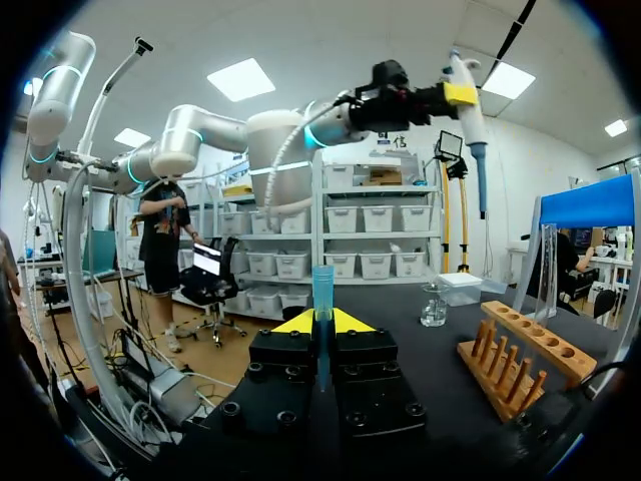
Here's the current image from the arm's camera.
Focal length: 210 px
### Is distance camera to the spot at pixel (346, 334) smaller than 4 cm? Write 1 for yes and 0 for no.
0

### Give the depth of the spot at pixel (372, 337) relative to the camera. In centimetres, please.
approximately 8.4 cm

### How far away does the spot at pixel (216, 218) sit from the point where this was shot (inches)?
approximately 85.8 in

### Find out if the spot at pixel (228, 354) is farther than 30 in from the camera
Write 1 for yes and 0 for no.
1

